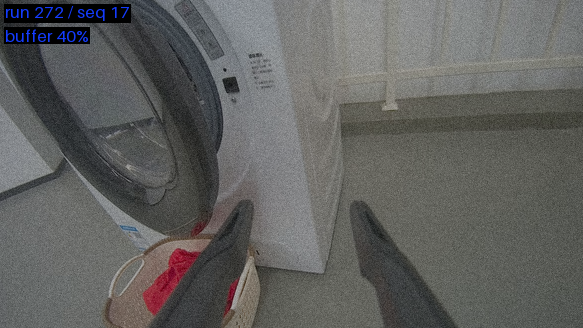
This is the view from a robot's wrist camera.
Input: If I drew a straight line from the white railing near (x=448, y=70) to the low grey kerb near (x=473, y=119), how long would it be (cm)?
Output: About 20.3 cm.
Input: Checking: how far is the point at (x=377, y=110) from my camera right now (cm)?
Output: Around 98.7 cm.
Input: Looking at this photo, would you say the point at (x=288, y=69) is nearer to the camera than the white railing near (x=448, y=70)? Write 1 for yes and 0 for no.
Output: 1
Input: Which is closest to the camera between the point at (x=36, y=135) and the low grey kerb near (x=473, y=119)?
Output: The low grey kerb near (x=473, y=119) is closer to the camera.
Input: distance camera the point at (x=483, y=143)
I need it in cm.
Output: 82.1 cm or so.
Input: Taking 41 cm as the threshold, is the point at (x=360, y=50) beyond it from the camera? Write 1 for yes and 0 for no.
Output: 1
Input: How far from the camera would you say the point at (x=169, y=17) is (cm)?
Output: It's roughly 31.7 cm from the lens.
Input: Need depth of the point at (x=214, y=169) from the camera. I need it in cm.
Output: Roughly 29.2 cm.
